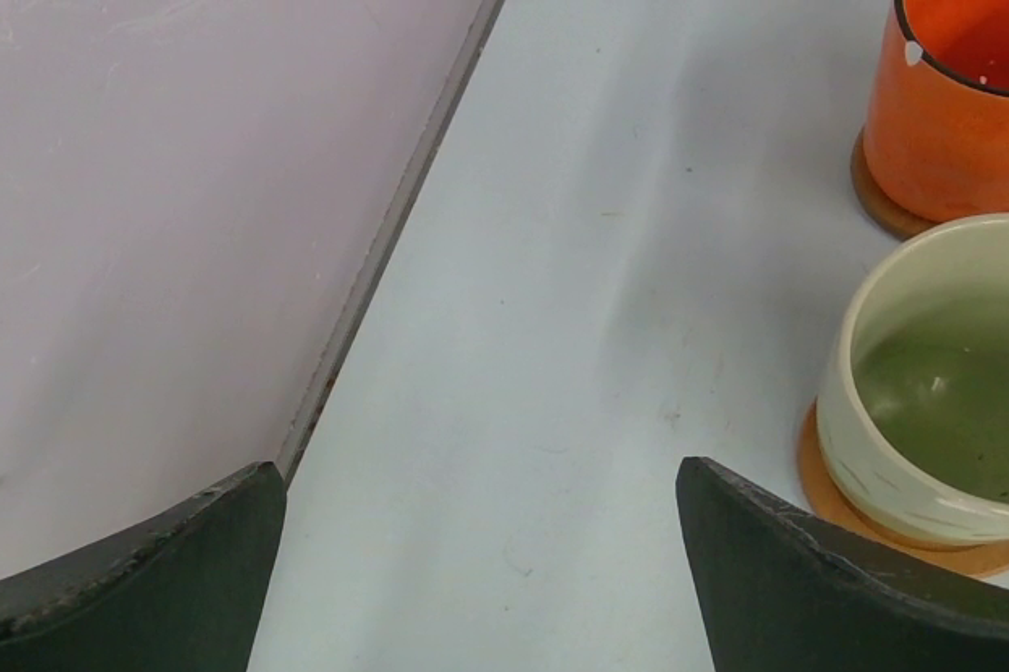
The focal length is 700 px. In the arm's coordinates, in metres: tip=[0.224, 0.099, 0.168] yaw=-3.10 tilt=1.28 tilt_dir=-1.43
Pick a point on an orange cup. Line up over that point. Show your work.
Orange cup: pixel (972, 161)
Spot straight below the gripper: (605, 573)
Offset right in the picture ≈ 0.149 m
Offset up in the picture ≈ 0.127 m
Picture right, in the arm's axes = (cos(yaw), sin(yaw)) = (cos(-3.10), sin(-3.10)) = (-0.999, -0.042)
Picture up, in the arm's axes = (-sin(yaw), cos(yaw)) = (0.042, -0.999)
Move = offset right · picture right + offset up · picture up = 0.149 · (-0.999, -0.042) + 0.127 · (0.042, -0.999) = (-0.144, -0.133) m
Goal = tip + move = (0.224, 0.099) + (-0.144, -0.133) = (0.080, -0.034) m
Distance to move = √((-0.144)² + (-0.133)²) = 0.196 m
Lined up to begin with (within 0.02 m)? 0.196 ≥ 0.02, so no
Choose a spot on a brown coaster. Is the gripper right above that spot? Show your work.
Brown coaster: pixel (1001, 562)
Spot straight below the gripper: (605, 573)
Offset right in the picture ≈ 0.141 m
Offset up in the picture ≈ -0.005 m
Picture right, in the arm's axes = (cos(yaw), sin(yaw)) = (cos(-3.10), sin(-3.10)) = (-0.999, -0.042)
Picture up, in the arm's axes = (-sin(yaw), cos(yaw)) = (0.042, -0.999)
Move = offset right · picture right + offset up · picture up = 0.141 · (-0.999, -0.042) + (-0.005) · (0.042, -0.999) = (-0.141, -0.001) m
Goal = tip + move = (0.224, 0.099) + (-0.141, -0.001) = (0.083, 0.098) m
Distance to move = √((-0.141)² + (-0.001)²) = 0.141 m
Lined up (within 0.02 m)? 0.141 ≥ 0.02, so no
